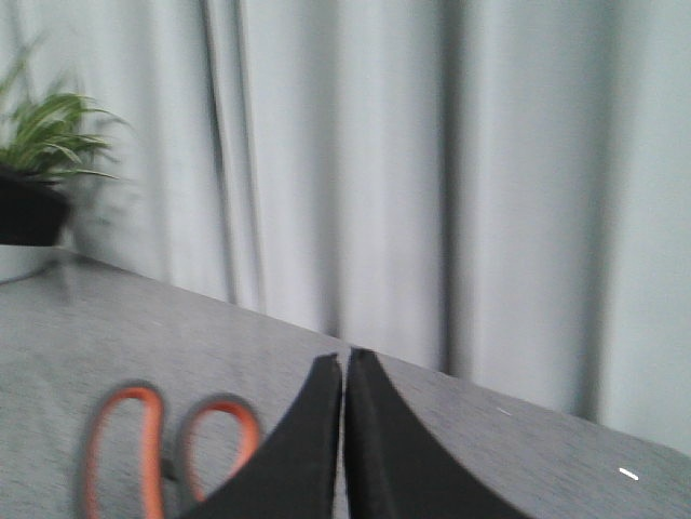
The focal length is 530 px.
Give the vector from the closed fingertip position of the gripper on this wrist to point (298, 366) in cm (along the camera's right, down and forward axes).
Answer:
(-5.6, 9.6, 45.4)

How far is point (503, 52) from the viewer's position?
17.27 inches

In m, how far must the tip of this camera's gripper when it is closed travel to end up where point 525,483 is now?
0.335

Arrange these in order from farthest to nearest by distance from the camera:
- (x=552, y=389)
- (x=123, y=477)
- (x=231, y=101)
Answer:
(x=231, y=101), (x=552, y=389), (x=123, y=477)

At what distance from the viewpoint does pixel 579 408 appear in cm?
48.4

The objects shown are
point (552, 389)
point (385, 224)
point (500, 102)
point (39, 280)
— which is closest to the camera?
point (500, 102)

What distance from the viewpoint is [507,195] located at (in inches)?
18.12

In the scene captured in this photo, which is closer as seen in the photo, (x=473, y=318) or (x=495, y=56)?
(x=495, y=56)

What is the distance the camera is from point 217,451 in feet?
1.427

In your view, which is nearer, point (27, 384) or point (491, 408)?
point (491, 408)

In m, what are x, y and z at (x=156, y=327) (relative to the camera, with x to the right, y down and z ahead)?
(-0.249, 0.102, 0.684)

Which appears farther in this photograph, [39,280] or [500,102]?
[39,280]

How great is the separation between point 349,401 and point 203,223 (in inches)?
26.88

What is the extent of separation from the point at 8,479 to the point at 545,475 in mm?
409

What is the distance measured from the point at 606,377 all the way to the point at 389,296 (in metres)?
0.216

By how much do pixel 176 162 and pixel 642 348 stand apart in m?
0.610

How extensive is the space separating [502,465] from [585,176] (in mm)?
242

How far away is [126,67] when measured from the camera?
766 mm

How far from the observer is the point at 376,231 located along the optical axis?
589 mm

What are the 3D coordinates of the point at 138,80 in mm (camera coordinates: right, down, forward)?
(-300, -238, 758)

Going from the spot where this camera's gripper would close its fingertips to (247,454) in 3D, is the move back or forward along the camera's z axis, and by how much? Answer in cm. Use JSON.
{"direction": "forward", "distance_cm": 11.8}

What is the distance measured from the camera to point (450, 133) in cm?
51.4

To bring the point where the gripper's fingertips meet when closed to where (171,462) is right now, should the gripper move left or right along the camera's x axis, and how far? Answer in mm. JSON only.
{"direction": "left", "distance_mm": 74}

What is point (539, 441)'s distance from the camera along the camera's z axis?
439 millimetres

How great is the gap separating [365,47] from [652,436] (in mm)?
433

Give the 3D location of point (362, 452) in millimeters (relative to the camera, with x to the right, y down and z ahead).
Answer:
(2, 30, 78)

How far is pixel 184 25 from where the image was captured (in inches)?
26.38
